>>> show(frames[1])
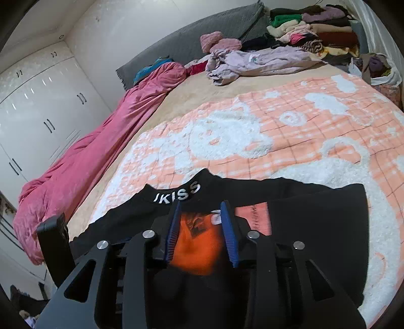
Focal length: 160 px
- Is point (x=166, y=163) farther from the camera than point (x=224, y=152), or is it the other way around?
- I think point (x=166, y=163).
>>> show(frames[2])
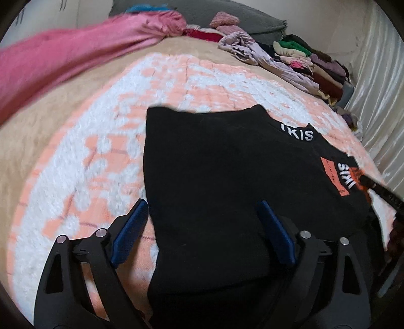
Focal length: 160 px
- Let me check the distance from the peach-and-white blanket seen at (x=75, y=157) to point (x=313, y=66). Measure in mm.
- roughly 1974 millimetres
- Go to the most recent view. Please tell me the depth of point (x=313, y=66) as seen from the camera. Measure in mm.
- It's about 1121 millimetres away.
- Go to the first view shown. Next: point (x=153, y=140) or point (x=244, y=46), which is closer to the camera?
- Point (x=153, y=140), it seems.
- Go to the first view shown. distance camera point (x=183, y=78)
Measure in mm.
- Approximately 1350 millimetres.
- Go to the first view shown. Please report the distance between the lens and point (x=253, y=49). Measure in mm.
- The depth is 1180 millimetres.
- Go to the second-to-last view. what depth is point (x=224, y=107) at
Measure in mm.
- 457 millimetres from the camera.
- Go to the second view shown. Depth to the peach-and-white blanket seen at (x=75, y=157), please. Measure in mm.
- I'd say 118 millimetres.
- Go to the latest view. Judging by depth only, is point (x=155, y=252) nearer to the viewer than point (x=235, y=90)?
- yes
